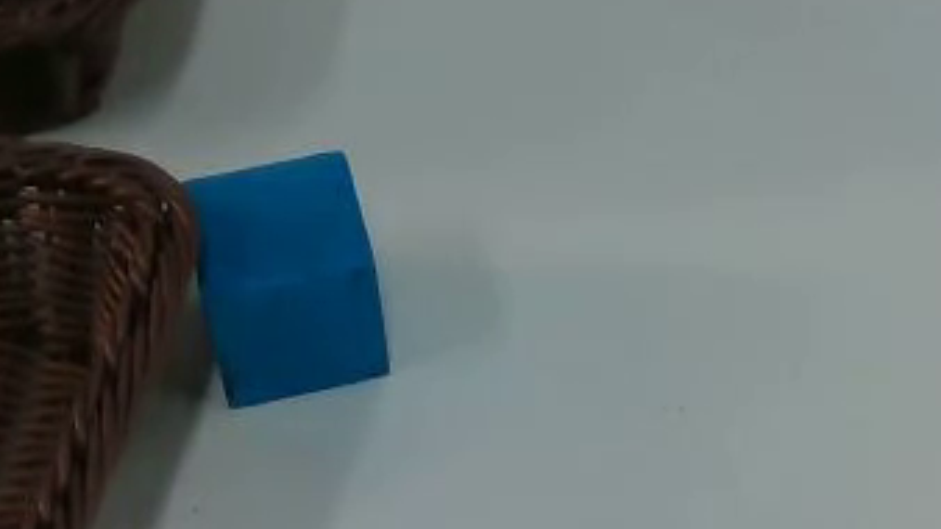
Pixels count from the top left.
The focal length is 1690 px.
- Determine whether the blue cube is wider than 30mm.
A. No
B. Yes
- B
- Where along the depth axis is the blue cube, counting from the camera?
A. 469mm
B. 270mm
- A
